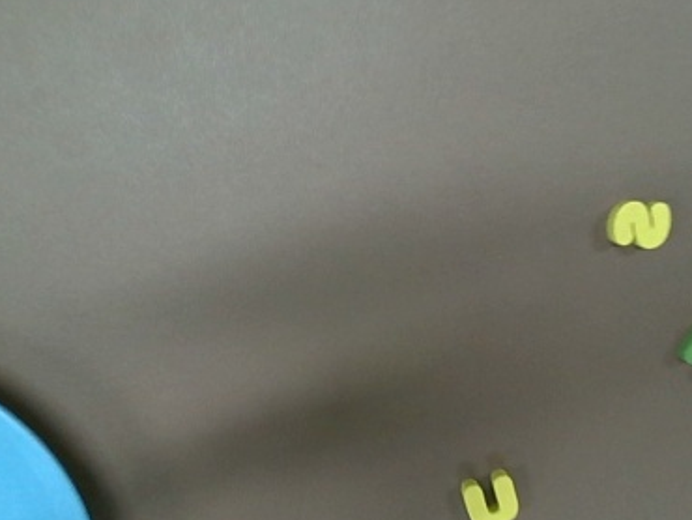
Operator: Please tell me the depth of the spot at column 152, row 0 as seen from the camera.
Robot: approximately 0.288 meters
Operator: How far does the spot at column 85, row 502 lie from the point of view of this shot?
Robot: approximately 0.309 meters
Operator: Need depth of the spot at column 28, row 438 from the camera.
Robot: approximately 0.281 meters
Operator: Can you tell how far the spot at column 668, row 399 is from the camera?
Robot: approximately 0.328 meters
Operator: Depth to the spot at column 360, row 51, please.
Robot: approximately 0.297 meters
